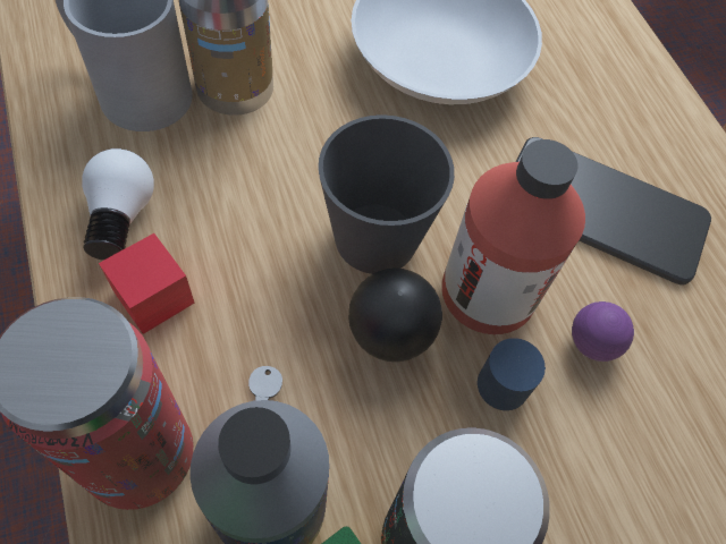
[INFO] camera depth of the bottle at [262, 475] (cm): 29.7
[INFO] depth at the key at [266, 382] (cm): 45.8
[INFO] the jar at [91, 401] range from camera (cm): 29.2
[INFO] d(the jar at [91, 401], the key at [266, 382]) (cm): 17.3
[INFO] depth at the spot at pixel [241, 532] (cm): 32.3
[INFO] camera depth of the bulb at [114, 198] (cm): 47.6
